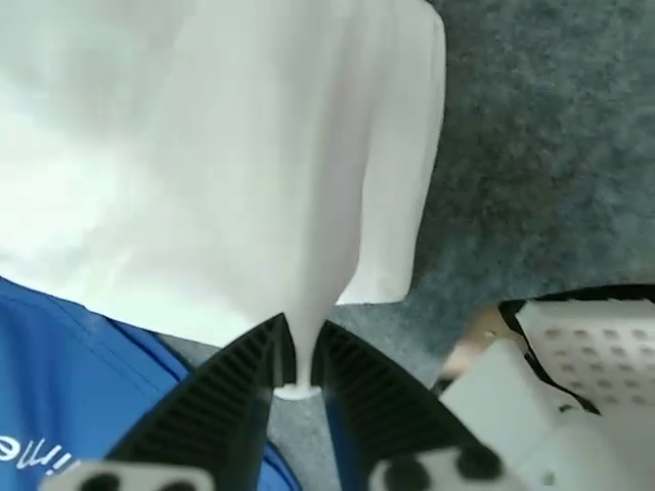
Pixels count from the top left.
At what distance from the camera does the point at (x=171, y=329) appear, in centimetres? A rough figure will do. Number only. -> 18
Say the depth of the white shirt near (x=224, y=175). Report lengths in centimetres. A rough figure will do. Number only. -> 16
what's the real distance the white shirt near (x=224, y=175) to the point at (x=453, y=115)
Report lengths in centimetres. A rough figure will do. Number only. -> 8
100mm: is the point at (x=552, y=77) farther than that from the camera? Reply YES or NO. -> YES
